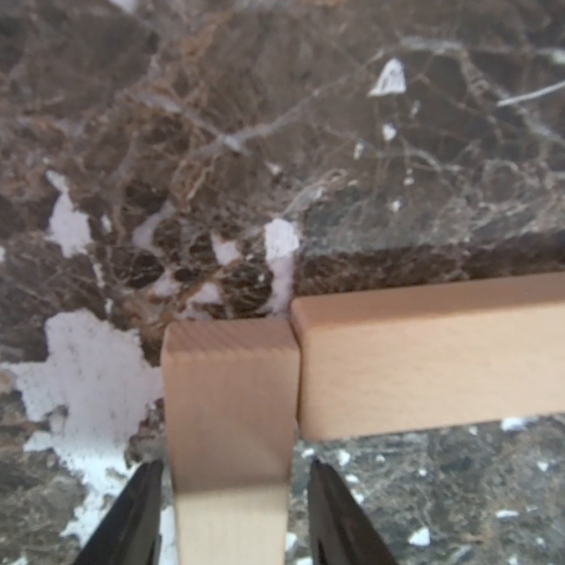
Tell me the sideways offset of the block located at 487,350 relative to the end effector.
56 mm right.
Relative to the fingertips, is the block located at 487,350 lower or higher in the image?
Higher.
